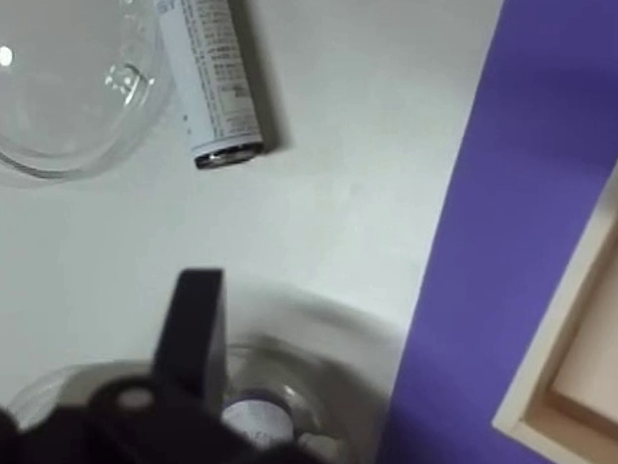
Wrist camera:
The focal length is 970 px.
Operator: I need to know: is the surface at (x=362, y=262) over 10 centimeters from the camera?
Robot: Yes.
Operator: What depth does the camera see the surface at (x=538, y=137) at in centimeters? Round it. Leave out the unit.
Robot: 29
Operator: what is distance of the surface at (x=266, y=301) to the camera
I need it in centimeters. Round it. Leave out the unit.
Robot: 34
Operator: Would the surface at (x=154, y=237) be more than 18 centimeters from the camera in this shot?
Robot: Yes.
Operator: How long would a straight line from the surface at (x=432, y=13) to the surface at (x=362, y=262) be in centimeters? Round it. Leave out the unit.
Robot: 8
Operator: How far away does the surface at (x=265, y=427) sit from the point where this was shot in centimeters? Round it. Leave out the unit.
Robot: 30
